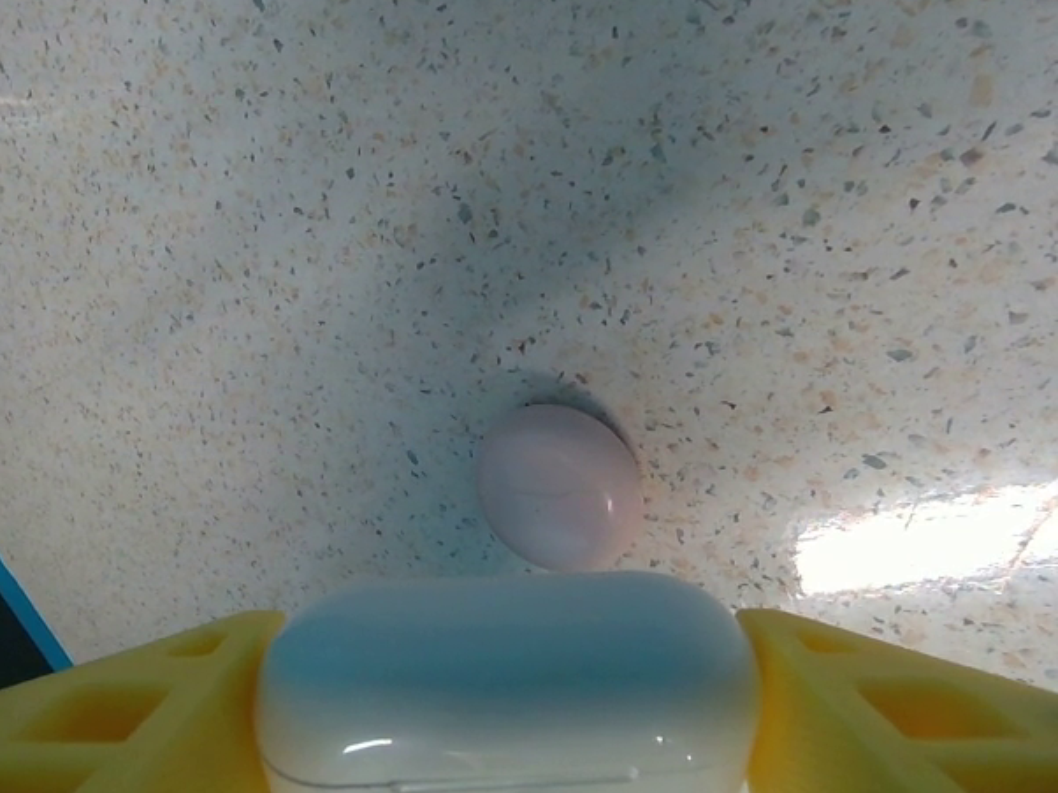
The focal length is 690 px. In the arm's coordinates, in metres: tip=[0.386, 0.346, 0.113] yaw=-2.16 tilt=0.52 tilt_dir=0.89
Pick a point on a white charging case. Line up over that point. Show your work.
White charging case: at (533, 691)
Going straight down, the gripper lands at: (508, 647)
Error right in the picture ≈ 0.012 m
Error up in the picture ≈ 0.011 m (measured in the arm's xy plane; from this camera angle, the point appears below the landing spot)
Picture right, in the arm's axes = (cos(yaw), sin(yaw)) = (cos(-2.16), sin(-2.16)) = (-0.556, -0.831)
Picture up, in the arm's axes = (-sin(yaw), cos(yaw)) = (0.831, -0.556)
Move = error right · picture right + error up · picture up = 0.012 · (-0.556, -0.831) + 0.011 · (0.831, -0.556) = (0.002, -0.016) m
Goal = tip + move = (0.386, 0.346) + (0.002, -0.016) = (0.388, 0.330) m
Distance to move = √(0.002² + (-0.016)²) = 0.016 m
Lined up to begin with (within 0.02 m)? 0.016 < 0.02, so yes
